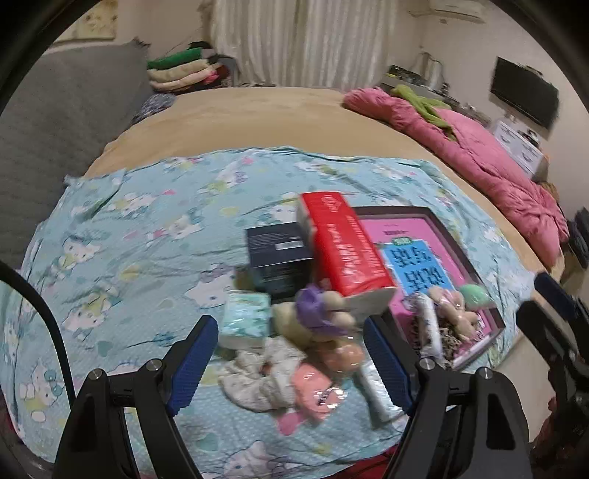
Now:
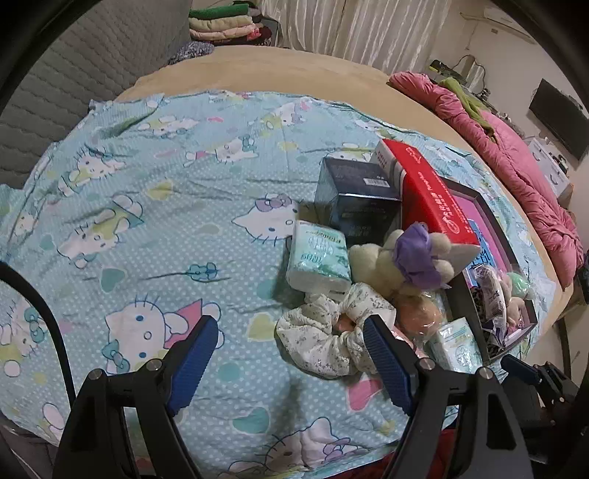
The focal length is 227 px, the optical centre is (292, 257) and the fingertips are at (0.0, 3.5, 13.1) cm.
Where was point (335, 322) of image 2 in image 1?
[261, 369]
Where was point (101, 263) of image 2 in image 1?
[95, 337]
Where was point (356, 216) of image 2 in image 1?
[276, 279]
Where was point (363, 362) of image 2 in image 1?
[277, 400]
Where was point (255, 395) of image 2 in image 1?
[206, 424]
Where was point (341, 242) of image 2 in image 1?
[262, 304]
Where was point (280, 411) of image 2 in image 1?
[225, 435]
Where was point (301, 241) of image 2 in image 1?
[227, 310]
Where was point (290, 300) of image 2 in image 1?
[227, 354]
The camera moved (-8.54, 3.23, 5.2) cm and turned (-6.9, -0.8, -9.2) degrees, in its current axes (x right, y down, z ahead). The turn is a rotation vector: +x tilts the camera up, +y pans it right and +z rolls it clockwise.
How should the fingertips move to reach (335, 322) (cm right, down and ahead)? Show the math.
Same point in image 1: (261, 369)
Lens distortion: too large to triangulate
Estimated depth ≈ 18.5 cm
Right of the camera ≈ 3.7 cm
Down from the camera ≈ 5.5 cm
Offset = (right, down, depth) − fingertips = (3.7, 5.5, 18.5) − (0.0, 3.5, 13.1) = (3.7, 2.0, 5.4) cm
If I closed now, would that point be between the fingertips? no
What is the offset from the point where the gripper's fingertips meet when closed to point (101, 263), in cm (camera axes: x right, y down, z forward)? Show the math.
Same point in image 1: (95, 337)
Lens distortion: too large to triangulate
Estimated depth ≈ 16.8 cm
Right of the camera ≈ -19.4 cm
Down from the camera ≈ 0.6 cm
Offset = (right, down, depth) − fingertips = (-19.4, 0.6, 16.8) − (0.0, 3.5, 13.1) = (-19.4, -2.9, 3.7) cm
If I closed now, would that point be between the fingertips? no
